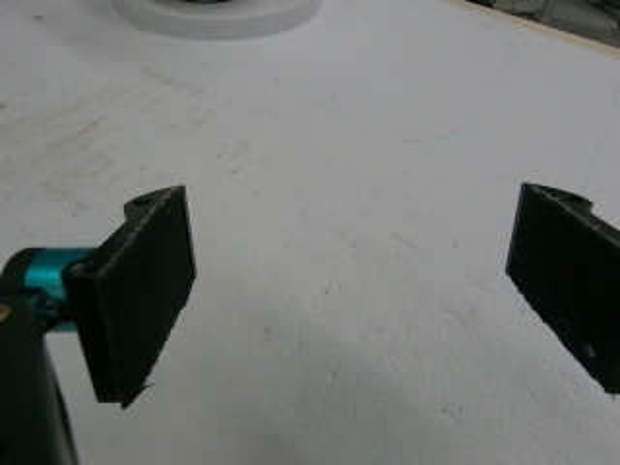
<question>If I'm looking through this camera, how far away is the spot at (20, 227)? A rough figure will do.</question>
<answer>About 18 cm.</answer>
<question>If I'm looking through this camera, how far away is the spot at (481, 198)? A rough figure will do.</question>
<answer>About 20 cm.</answer>
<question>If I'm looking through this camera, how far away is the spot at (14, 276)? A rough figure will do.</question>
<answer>About 8 cm.</answer>
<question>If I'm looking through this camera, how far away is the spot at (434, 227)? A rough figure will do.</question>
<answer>About 19 cm.</answer>
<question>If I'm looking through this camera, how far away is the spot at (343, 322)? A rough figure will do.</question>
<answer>About 16 cm.</answer>
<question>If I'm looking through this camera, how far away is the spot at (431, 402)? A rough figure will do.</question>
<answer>About 14 cm.</answer>
